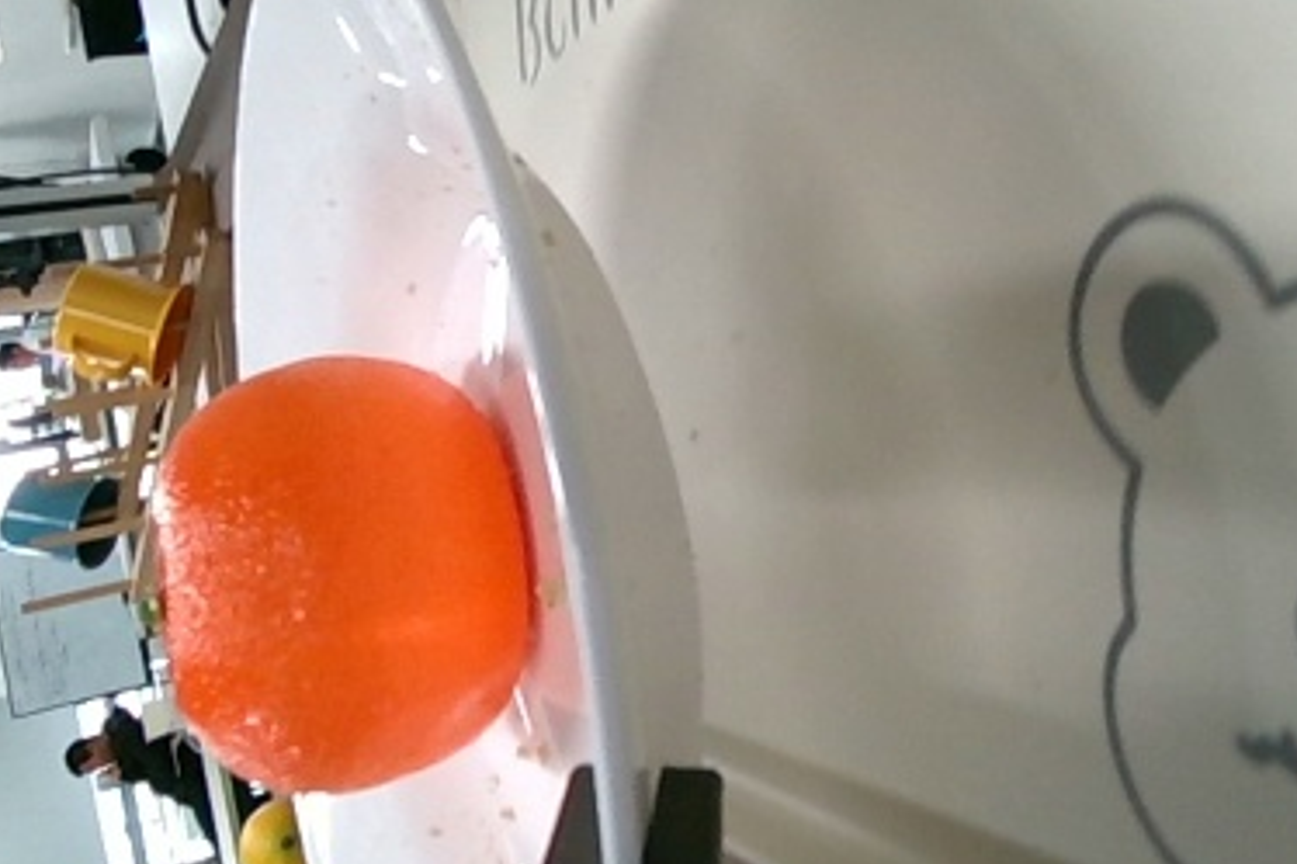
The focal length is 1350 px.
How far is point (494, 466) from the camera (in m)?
0.231
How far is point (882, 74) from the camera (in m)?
0.211
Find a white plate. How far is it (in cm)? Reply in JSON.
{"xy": [397, 237], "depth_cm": 26.2}
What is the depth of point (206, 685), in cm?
21.1
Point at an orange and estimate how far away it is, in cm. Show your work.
Pixel: (334, 504)
Edges: (326, 358), (361, 786)
Apparent span = sqrt((361 - 326)^2 + (786 - 358)^2) = 429 px
Physical span: about 7.2 cm
Distance = focal length * physical span / apparent span = 1350 * 7.2 / 429 = 22.7 cm
